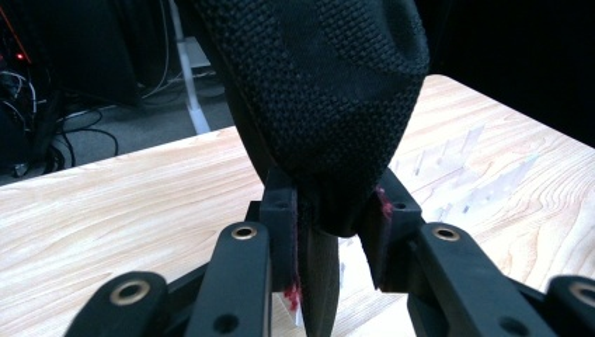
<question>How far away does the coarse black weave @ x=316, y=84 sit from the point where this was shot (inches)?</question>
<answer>Depth: 2.6 in.</answer>
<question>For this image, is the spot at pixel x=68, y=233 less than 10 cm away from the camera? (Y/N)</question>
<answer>N</answer>
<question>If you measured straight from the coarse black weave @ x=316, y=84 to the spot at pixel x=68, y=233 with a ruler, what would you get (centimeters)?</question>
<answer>Around 34.4 cm.</answer>
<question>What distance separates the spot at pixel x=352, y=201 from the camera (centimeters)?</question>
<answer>About 8.4 cm.</answer>
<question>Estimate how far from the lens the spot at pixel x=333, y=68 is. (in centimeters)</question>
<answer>Maybe 6.6 cm.</answer>
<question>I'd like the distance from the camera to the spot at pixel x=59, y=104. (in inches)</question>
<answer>Its depth is about 59.8 in.</answer>
